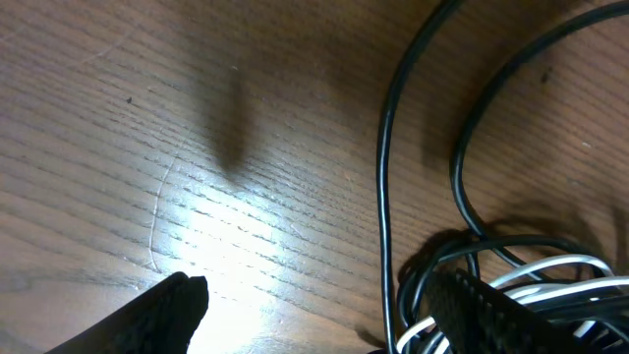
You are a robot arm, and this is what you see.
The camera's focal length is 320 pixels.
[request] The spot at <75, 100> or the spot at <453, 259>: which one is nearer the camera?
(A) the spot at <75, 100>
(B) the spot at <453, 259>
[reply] (A) the spot at <75, 100>
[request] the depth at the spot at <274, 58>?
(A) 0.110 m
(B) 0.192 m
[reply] (A) 0.110 m
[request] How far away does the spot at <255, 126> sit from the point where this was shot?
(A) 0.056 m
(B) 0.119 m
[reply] (B) 0.119 m
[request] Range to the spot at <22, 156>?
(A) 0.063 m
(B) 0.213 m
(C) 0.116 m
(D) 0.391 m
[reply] (C) 0.116 m
